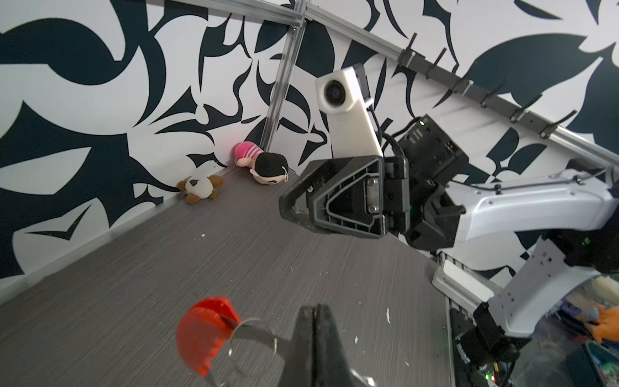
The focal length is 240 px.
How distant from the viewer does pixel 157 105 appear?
458 mm

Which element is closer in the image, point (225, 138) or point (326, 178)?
point (326, 178)

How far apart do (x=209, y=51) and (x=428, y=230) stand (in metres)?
0.525

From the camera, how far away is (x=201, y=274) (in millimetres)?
481

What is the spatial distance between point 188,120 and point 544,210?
0.646 meters

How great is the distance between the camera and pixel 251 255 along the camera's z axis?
0.551 meters

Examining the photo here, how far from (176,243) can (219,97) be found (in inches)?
13.40

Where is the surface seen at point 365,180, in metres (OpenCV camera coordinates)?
(0.047, -0.010, 0.198)

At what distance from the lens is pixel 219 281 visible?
0.483 meters

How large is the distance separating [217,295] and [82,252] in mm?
254

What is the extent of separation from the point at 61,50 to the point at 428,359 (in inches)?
31.36

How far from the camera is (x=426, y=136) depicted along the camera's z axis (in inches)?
10.05

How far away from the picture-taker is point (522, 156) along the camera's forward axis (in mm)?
623

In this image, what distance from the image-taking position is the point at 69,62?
1.031 ft

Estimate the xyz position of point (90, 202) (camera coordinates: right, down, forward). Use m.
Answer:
(-0.393, 0.015, 0.436)

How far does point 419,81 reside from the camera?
2.111 feet

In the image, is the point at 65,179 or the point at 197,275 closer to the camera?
the point at 65,179

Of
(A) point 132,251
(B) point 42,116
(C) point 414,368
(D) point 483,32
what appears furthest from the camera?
(D) point 483,32

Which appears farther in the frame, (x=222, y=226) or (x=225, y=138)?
(x=225, y=138)

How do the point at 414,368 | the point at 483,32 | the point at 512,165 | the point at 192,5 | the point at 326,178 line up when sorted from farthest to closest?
1. the point at 512,165
2. the point at 483,32
3. the point at 414,368
4. the point at 192,5
5. the point at 326,178

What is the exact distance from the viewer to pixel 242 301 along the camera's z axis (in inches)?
18.55

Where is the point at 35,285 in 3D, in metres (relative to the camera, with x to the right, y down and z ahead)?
(-0.422, 0.132, 0.380)

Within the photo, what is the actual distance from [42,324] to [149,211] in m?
0.251
